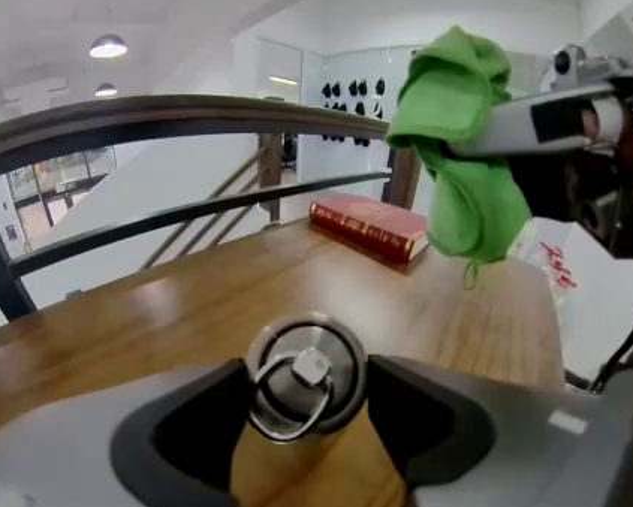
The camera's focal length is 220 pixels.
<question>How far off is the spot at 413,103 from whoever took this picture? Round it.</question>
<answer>9 centimeters</answer>
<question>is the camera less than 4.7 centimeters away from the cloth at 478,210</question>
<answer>No</answer>
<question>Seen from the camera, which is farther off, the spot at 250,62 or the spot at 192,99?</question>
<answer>The spot at 250,62</answer>
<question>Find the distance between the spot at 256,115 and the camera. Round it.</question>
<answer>44 centimeters</answer>
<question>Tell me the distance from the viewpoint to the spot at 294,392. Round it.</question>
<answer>8 centimeters</answer>
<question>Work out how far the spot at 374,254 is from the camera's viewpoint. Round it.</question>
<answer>45 centimeters</answer>
